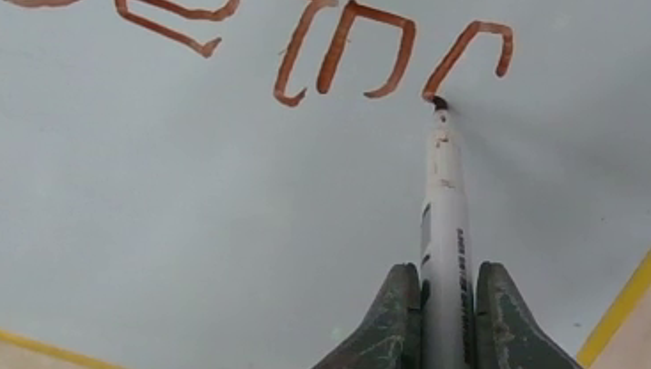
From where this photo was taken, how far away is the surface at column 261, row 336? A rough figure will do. 28 cm, roughly.
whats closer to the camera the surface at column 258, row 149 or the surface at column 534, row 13 Pretty sure it's the surface at column 534, row 13.
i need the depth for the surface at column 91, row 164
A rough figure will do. Looks like 24 cm.
